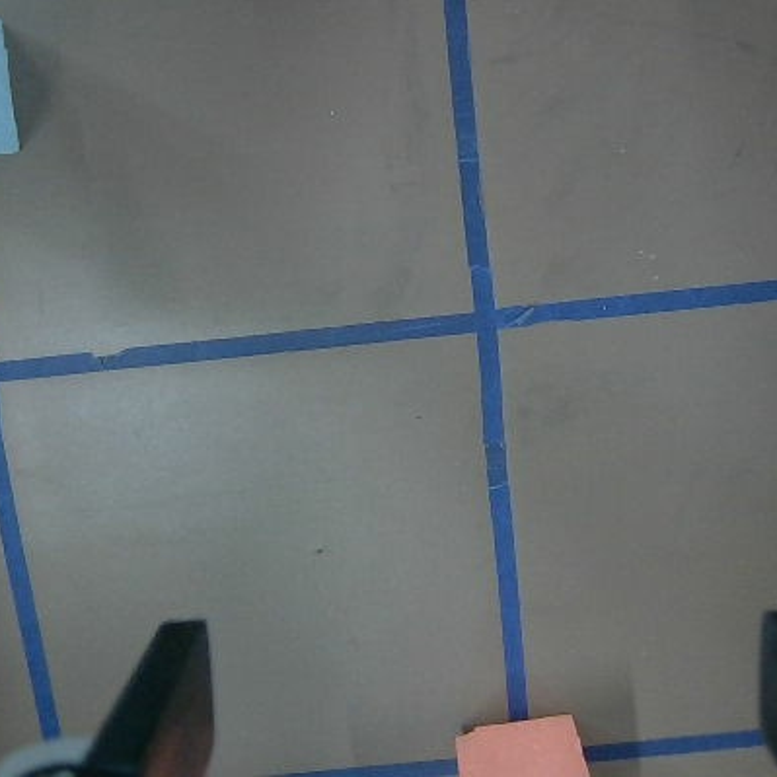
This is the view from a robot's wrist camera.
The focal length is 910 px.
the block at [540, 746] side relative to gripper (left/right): Right
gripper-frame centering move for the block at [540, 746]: 0.05 m to the right / 0.19 m down
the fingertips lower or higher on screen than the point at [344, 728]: Higher
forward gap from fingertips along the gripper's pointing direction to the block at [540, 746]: 0.27 m
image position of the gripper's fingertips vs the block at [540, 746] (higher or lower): Higher
